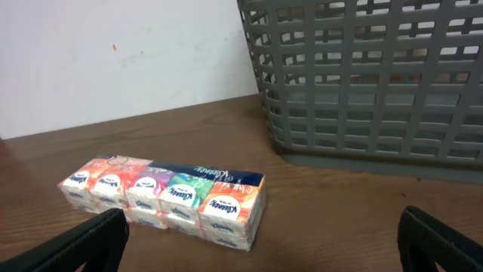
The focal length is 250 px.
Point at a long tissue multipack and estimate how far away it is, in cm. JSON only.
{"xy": [204, 201], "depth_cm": 25.6}
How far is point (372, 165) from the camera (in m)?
0.33
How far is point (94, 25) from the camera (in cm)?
50.2
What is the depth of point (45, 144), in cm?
55.4
